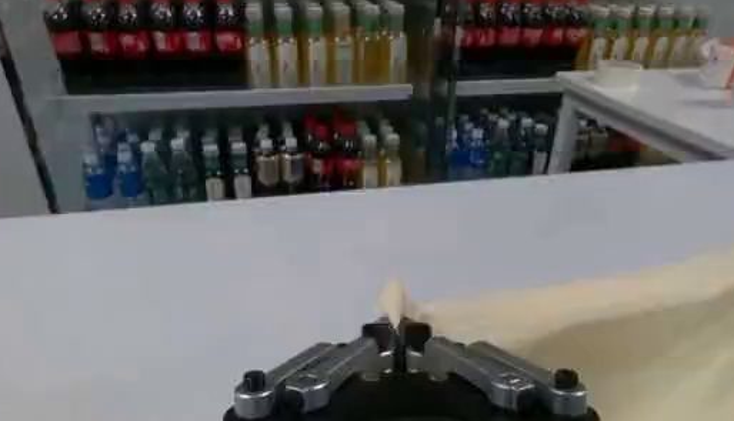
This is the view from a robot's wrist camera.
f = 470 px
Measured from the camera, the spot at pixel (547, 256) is 0.44 metres away.
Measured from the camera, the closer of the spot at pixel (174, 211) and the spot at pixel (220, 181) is the spot at pixel (174, 211).
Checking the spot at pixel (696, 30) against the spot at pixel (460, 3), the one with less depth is the spot at pixel (460, 3).
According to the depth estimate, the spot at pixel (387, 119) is 1.47 metres from the camera.
